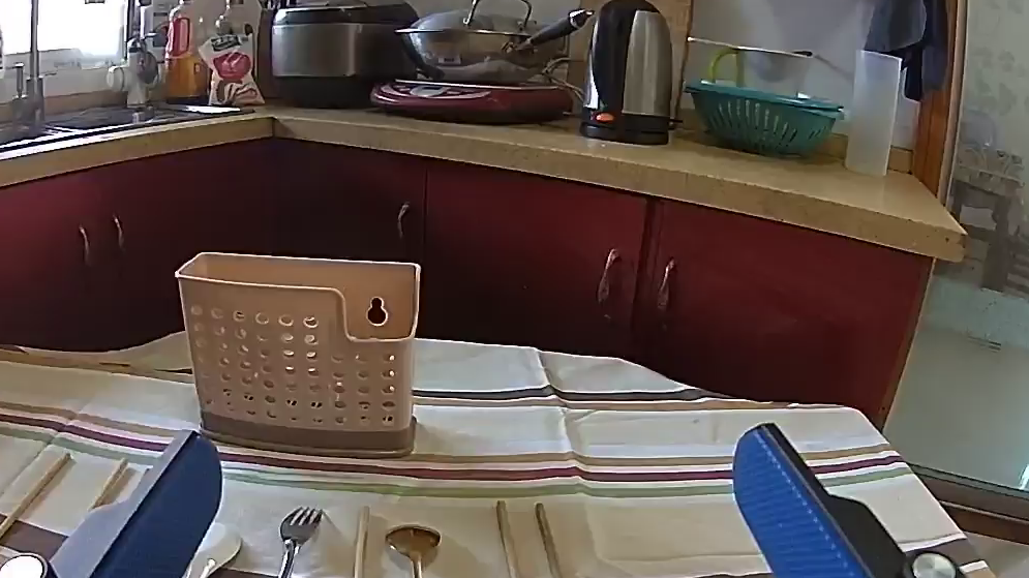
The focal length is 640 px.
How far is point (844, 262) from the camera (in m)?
0.695
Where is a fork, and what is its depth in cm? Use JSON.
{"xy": [299, 526], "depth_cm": 40.4}
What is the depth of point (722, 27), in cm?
121.1
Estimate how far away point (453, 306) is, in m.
1.027
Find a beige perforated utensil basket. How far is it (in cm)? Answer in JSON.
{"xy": [299, 348], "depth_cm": 46.5}
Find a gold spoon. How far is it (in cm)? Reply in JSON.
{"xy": [409, 540], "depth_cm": 40.3}
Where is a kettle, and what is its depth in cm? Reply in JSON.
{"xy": [627, 73], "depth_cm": 94.3}
